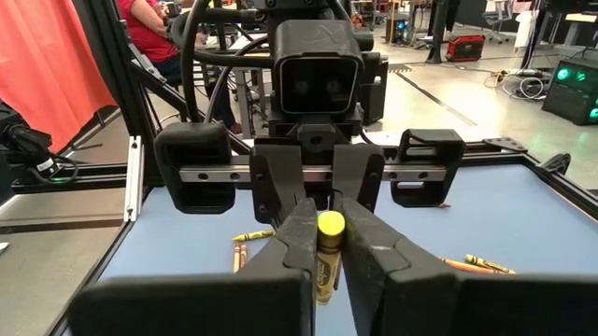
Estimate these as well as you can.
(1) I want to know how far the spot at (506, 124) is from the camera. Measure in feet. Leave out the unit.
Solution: 8.9
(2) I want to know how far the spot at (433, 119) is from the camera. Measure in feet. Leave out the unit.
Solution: 9.3
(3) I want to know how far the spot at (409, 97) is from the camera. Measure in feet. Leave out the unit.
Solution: 11.2
